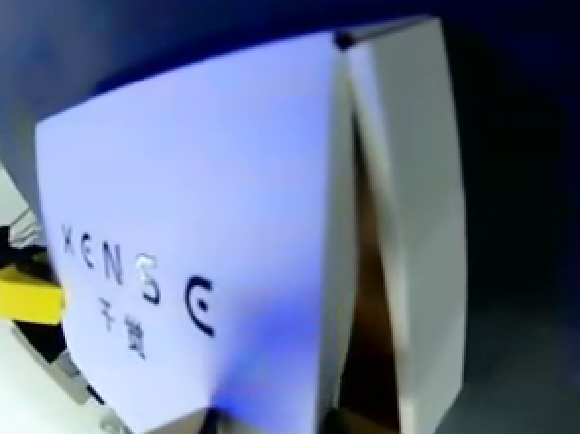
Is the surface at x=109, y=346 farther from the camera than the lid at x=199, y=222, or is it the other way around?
the surface at x=109, y=346
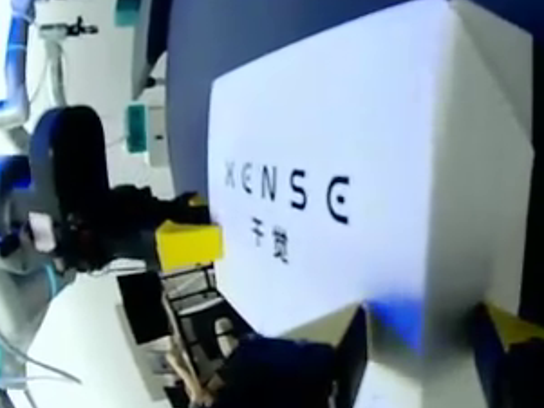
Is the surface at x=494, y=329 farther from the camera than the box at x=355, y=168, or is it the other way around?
the box at x=355, y=168
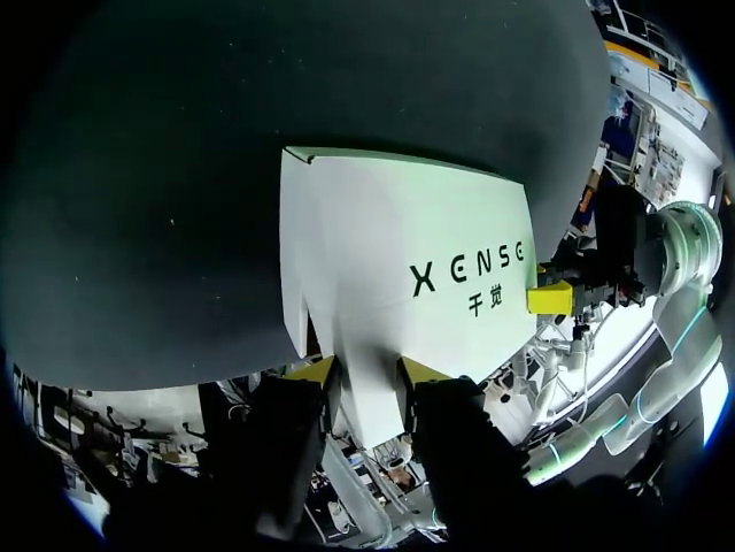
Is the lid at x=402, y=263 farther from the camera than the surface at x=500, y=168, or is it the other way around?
the surface at x=500, y=168
